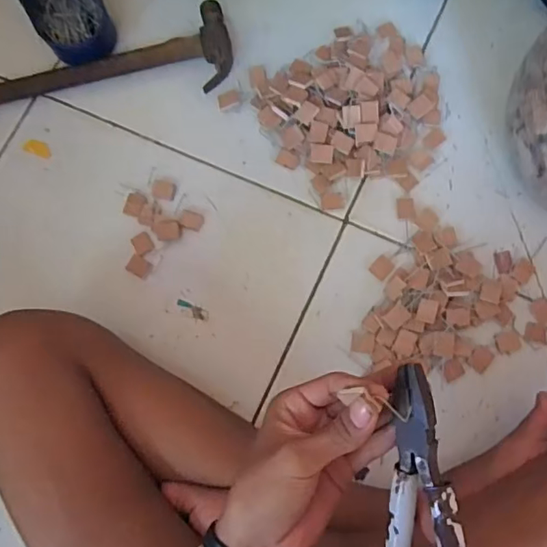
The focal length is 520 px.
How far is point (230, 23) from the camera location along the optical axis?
24.97 inches

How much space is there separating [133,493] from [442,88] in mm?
532

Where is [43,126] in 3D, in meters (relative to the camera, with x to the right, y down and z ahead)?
(-0.265, -0.171, 0.634)

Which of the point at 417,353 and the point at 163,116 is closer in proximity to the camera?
the point at 417,353

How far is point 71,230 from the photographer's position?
23.43 inches

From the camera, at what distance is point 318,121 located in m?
0.58

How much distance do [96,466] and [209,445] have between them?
0.306 ft

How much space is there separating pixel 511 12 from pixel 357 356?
45.9 centimetres

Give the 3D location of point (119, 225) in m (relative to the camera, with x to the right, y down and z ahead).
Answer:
(-0.168, -0.052, 0.594)

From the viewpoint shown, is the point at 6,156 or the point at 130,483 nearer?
the point at 130,483

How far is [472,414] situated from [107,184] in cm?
46.6

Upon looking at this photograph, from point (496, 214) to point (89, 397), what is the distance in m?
0.45

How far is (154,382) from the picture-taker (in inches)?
19.33

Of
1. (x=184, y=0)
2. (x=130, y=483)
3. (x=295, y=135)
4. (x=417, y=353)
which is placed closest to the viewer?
(x=130, y=483)

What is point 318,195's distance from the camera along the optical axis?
1.896ft

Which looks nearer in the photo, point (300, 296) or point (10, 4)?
point (300, 296)

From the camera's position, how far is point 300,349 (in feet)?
1.79

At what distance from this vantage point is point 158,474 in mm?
457

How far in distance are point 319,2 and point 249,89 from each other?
157 millimetres

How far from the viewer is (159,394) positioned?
19.12 inches

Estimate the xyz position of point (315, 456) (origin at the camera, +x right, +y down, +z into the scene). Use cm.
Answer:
(2.6, 10.9, 30.8)

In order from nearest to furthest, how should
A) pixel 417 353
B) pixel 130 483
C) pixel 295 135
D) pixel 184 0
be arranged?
pixel 130 483, pixel 417 353, pixel 295 135, pixel 184 0

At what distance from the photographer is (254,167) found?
59.1 cm
